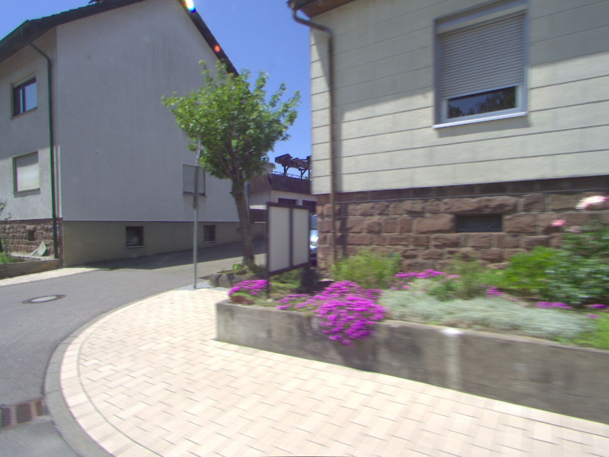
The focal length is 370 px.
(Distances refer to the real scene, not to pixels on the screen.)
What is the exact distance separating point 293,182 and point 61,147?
54.0 feet

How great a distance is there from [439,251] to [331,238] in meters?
1.87

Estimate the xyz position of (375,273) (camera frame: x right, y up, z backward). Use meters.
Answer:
(0.86, -0.52, -4.54)

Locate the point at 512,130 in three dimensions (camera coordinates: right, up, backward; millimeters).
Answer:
(2783, 1261, -5029)

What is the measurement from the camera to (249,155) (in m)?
8.74

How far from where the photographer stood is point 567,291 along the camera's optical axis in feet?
11.1

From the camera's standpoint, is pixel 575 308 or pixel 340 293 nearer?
pixel 575 308

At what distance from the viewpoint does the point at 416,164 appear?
5725 mm

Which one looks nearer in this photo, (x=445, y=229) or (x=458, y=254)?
(x=458, y=254)

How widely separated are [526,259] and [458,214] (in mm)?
1428

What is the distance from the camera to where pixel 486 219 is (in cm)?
549

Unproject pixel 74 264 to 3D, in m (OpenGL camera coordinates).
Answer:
(-7.79, -1.18, -12.66)

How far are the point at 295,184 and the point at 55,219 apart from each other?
17.1m

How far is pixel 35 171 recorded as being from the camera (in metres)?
13.7

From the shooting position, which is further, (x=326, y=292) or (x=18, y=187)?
(x=18, y=187)

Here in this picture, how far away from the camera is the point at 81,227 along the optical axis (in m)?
12.9

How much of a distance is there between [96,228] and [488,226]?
503 inches

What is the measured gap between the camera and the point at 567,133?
4686 mm

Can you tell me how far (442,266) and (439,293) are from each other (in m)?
1.72

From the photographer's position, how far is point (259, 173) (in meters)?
8.96

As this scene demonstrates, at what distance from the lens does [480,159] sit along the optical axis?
5252 mm

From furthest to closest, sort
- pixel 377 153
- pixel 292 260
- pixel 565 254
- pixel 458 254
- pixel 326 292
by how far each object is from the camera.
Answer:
pixel 377 153 → pixel 292 260 → pixel 326 292 → pixel 458 254 → pixel 565 254

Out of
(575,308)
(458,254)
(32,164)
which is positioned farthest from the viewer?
(32,164)
